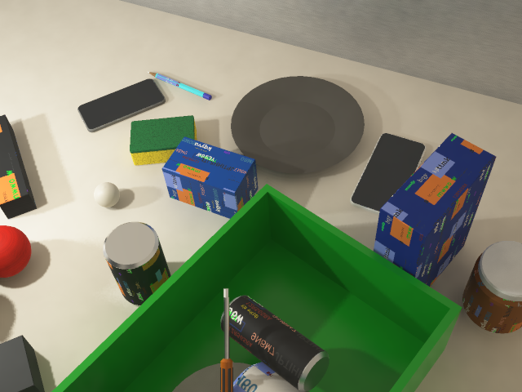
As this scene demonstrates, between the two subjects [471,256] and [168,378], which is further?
[471,256]

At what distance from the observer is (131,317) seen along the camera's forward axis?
2.520 ft

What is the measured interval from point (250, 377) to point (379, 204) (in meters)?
0.369

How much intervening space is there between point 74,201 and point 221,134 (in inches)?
10.55

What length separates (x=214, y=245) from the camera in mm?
829

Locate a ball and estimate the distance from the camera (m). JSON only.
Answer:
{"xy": [106, 194], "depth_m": 0.991}

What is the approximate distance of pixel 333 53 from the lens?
1203 millimetres

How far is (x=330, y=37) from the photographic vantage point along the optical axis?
3.858 ft

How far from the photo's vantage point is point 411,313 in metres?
0.822

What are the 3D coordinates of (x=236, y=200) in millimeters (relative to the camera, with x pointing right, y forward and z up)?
(-36, 950, -7)

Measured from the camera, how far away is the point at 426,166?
77.7 centimetres

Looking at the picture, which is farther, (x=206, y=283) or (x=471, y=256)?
(x=471, y=256)

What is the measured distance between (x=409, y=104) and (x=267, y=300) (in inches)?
17.75

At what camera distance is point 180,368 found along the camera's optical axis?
84.9cm

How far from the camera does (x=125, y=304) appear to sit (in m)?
0.915

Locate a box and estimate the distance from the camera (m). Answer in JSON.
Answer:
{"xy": [210, 177], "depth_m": 0.951}

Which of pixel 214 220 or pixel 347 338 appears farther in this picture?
pixel 214 220

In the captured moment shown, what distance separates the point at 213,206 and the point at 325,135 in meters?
0.236

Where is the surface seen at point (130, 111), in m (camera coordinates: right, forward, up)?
(-0.232, 1.136, 0.149)
